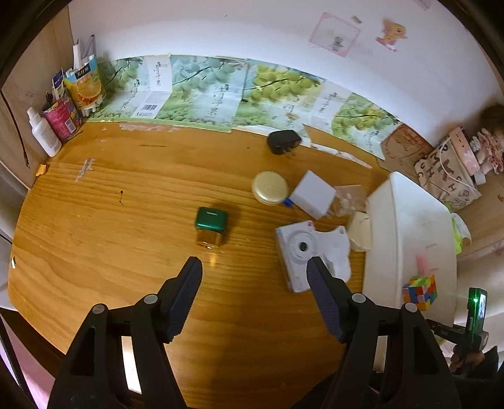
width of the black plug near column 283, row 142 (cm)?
~4.0 cm

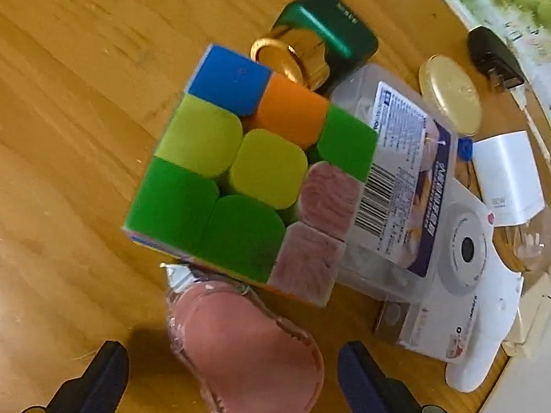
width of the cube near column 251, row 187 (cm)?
~1.8 cm

